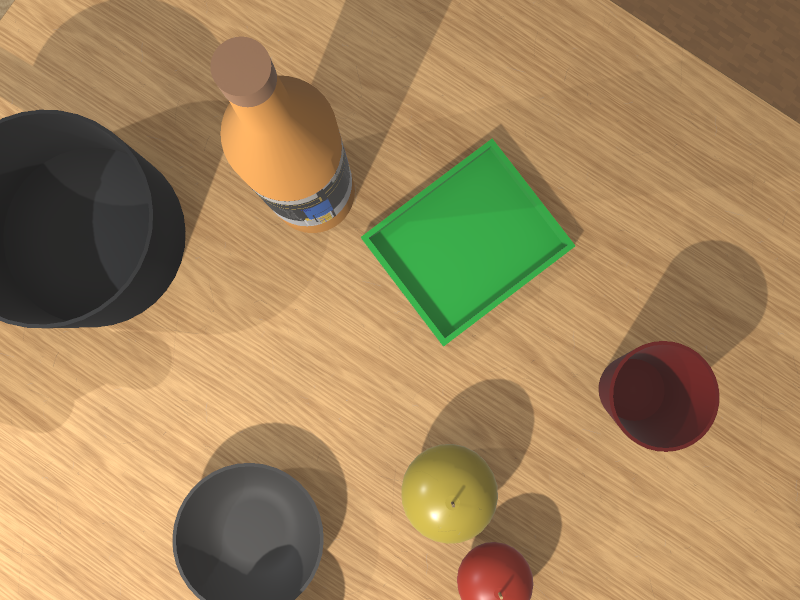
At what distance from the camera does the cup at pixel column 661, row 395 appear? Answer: 64.7 cm
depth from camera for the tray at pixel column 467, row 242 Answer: 65.5 cm
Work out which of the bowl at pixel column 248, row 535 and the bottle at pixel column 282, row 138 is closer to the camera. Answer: the bottle
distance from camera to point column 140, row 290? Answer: 59.4 cm
